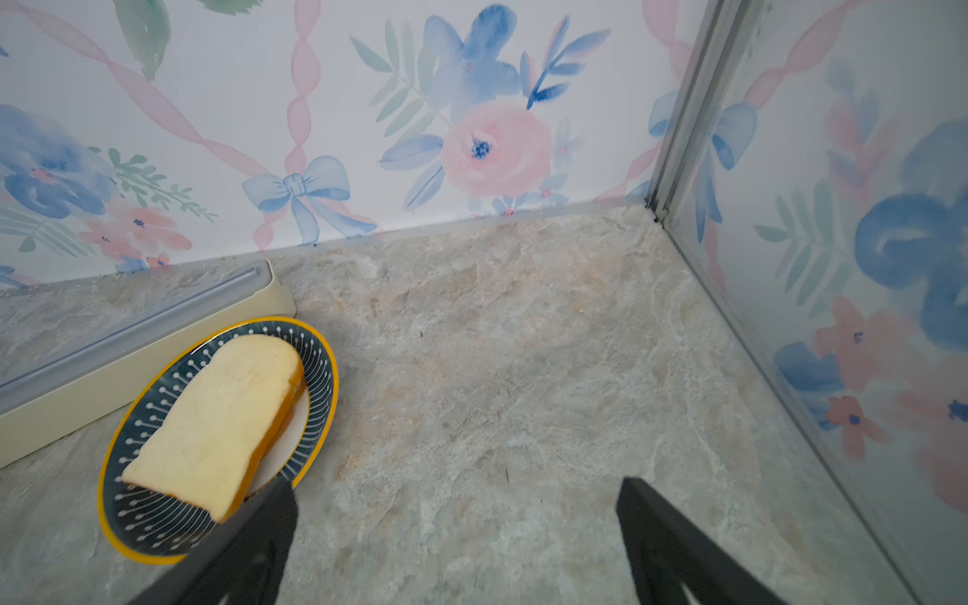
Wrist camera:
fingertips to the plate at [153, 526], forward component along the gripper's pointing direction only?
0.102 meters
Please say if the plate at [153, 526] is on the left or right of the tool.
left
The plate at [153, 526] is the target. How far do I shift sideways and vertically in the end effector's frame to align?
left by 0.248 meters; down by 0.182 meters
